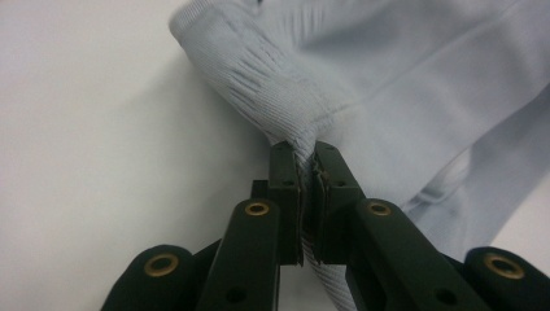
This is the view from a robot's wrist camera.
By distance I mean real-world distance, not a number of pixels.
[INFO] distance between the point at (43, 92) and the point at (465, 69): 28.6cm
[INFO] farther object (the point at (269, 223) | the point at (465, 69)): The point at (465, 69)
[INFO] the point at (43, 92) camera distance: 19.1cm
